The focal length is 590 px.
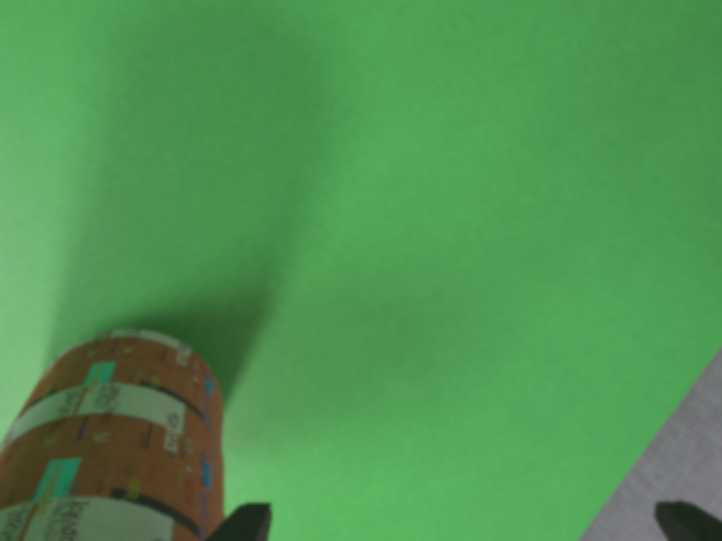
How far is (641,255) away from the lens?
25.2 centimetres

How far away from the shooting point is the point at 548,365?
0.846 feet

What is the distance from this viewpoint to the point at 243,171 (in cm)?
20.7

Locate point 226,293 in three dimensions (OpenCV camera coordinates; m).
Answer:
(-0.049, 0.009, 0.217)

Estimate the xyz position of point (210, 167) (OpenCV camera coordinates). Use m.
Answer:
(-0.051, -0.034, 0.204)

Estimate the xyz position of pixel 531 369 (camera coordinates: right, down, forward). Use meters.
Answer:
(0.075, 0.044, 0.257)

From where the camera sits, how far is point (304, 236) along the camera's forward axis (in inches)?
8.57

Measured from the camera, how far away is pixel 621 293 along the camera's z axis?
25.6cm

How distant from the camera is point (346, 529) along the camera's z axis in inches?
10.23

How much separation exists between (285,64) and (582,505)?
246mm

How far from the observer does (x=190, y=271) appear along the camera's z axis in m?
0.212

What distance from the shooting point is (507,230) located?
23.5 centimetres

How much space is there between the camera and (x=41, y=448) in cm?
13.7
